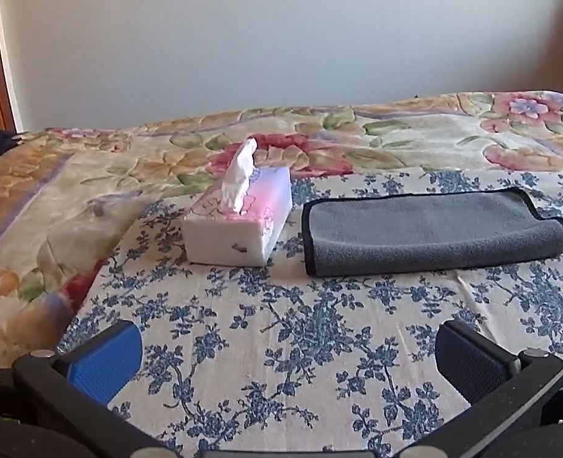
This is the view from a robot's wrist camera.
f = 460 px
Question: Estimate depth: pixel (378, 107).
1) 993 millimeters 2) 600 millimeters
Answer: 1

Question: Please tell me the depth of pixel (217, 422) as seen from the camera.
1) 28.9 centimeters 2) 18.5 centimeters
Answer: 1

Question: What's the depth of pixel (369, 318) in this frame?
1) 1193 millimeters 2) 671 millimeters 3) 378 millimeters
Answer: 3

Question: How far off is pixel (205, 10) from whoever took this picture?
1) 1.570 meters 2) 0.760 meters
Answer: 1

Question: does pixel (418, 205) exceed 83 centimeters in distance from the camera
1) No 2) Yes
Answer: 1

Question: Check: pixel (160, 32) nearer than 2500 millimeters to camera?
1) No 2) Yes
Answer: 2

